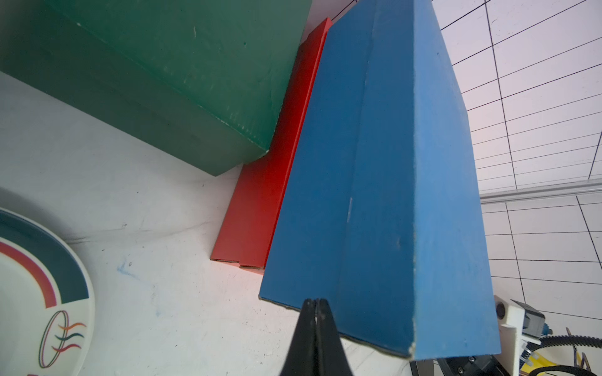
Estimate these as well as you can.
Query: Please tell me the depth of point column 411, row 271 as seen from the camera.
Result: 3.8 in
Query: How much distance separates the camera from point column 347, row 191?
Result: 5.5 in
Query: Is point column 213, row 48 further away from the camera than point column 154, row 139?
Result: Nope
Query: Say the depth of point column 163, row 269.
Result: 8.6 in
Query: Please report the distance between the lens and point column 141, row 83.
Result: 5.6 in
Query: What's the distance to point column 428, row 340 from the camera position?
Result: 3.7 in
